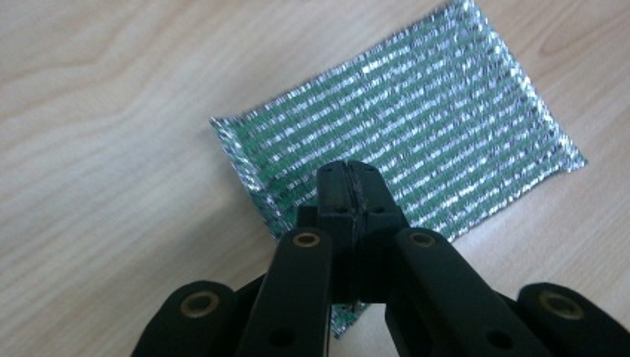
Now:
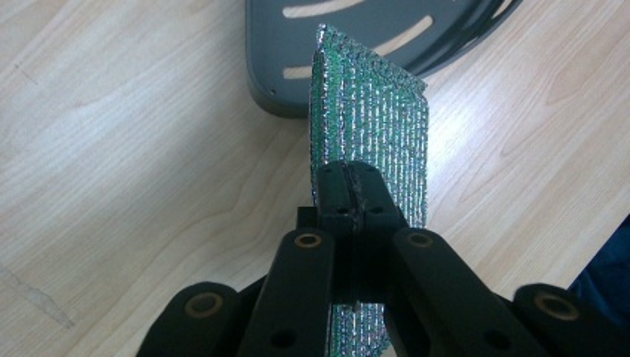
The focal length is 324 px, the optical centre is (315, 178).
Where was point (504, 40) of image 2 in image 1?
out of view
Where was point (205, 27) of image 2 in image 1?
out of view
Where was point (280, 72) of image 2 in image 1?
out of view
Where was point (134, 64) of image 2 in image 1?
out of view
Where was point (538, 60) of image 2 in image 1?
out of view
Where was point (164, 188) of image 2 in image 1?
out of view
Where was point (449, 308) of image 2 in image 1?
on the gripper
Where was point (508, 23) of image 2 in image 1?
out of view
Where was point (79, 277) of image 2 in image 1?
out of view
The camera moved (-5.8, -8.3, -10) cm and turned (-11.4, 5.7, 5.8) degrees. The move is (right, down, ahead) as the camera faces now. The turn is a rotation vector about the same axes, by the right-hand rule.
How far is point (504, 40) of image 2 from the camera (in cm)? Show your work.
In image 1: out of view, so can't triangulate
Depth ≈ 24.5 cm
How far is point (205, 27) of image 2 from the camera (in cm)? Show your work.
In image 1: out of view, so can't triangulate
Depth ≈ 20.6 cm
